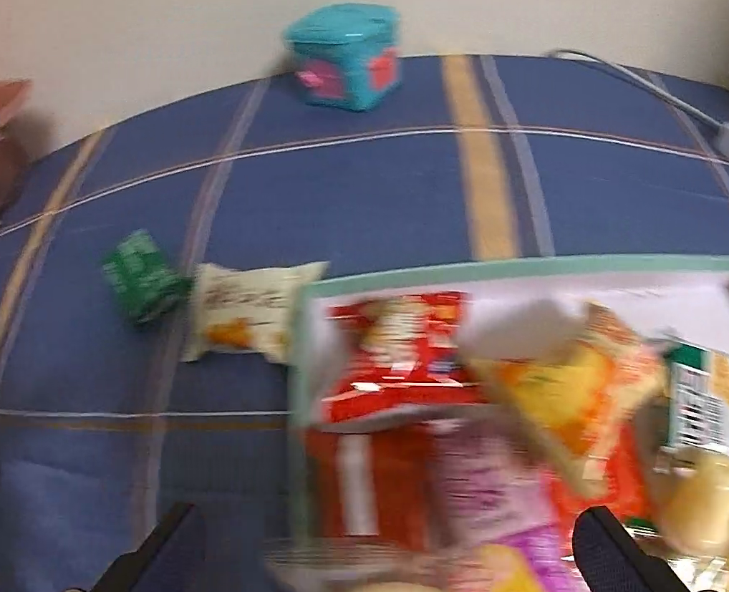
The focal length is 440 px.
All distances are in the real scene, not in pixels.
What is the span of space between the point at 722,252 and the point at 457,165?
0.21m

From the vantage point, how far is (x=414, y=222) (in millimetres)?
285

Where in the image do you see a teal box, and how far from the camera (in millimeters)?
[344,56], 323 millimeters

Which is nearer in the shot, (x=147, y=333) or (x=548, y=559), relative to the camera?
(x=548, y=559)

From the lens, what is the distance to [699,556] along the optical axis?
12.9 centimetres

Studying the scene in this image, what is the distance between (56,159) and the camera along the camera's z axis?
1.529ft

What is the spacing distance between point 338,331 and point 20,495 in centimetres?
25.8

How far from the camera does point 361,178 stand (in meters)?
0.32

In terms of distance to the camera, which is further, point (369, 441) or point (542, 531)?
point (369, 441)

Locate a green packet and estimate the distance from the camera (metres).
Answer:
[142, 273], 0.270 metres

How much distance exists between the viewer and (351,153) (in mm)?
335

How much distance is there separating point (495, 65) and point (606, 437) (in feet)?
1.32

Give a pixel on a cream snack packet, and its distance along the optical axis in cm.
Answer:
(250, 310), 24.3 cm

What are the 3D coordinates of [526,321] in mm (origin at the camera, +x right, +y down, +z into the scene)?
(90, 12, 233)

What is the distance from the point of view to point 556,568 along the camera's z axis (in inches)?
5.16

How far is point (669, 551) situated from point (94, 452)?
1.070ft

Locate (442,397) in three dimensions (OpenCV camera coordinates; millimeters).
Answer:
(32, 41, 174)

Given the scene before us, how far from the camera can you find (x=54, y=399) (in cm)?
25.5

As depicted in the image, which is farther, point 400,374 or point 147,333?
point 147,333

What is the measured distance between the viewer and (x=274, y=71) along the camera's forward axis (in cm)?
44.4

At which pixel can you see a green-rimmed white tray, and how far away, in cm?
(522, 271), 23.0 cm
